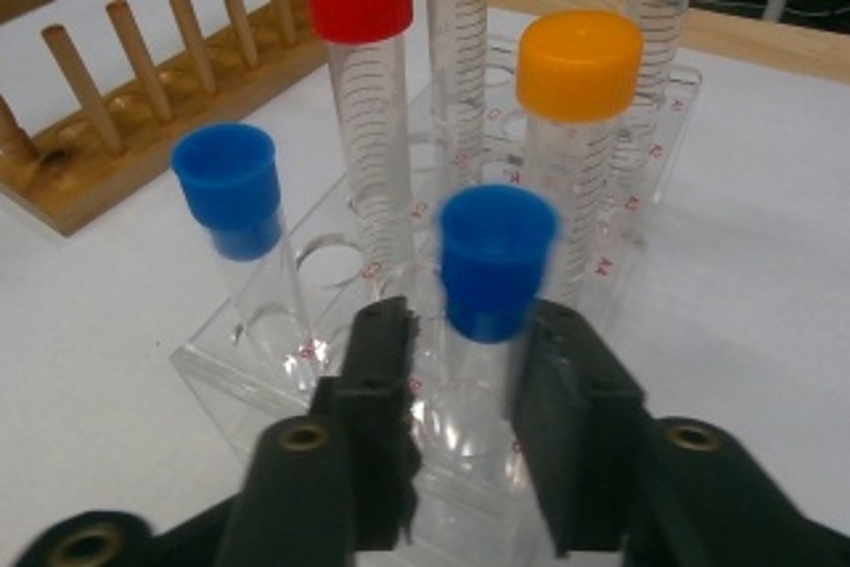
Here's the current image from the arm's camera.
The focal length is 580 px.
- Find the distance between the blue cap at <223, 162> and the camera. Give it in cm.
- 9.2 cm
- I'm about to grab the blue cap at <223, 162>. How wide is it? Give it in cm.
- 1.5 cm
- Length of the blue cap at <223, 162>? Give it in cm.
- 2.2 cm
